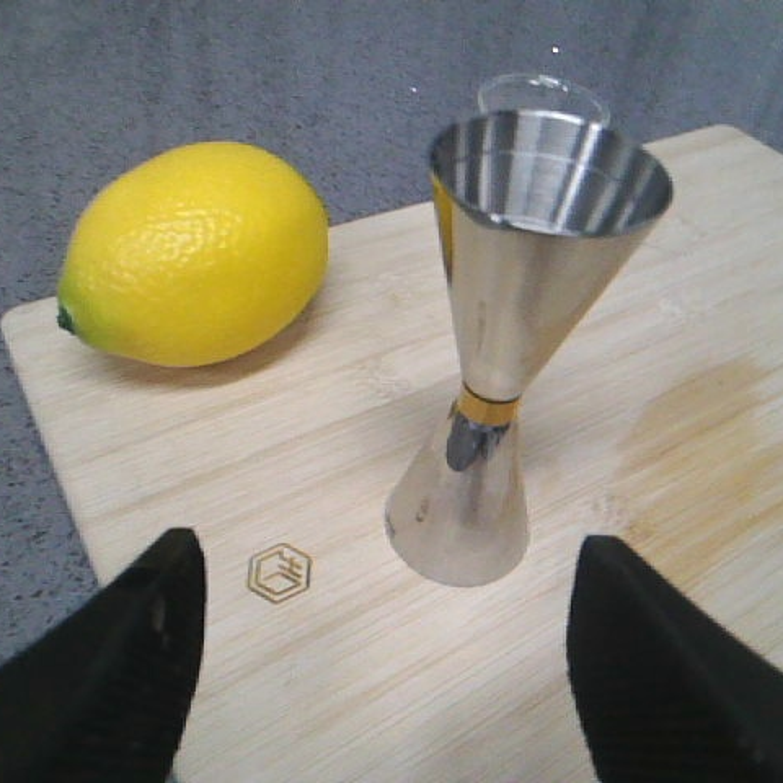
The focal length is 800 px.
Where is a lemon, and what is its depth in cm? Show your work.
Pixel: (196, 253)
Edge pixels: (67, 254), (327, 254)
Size in the image = 327 - 67 = 260 px
Actual size ≈ 7.8 cm
Distance from the camera = focal length × actual size / size in the image = 800 × 7.8 / 260 = 24.0 cm
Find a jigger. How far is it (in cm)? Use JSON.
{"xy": [548, 196], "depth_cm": 16.8}
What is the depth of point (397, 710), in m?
0.191
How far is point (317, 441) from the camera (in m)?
0.250
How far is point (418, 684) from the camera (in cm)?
19.6
